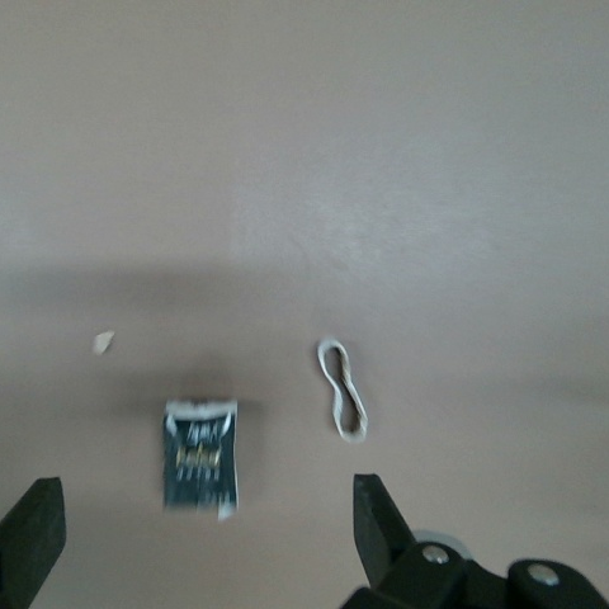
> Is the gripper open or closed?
Open
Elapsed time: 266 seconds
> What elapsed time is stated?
266 seconds
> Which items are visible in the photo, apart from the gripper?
A dark packet, a white loop, a small white scrap
> What is the maximum extent of the packet at column 201, row 454?
7.5 cm
> What does the packet at column 201, row 454 measure across?
5.2 cm
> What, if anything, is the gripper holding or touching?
The gripper does not appear to be holding anything.
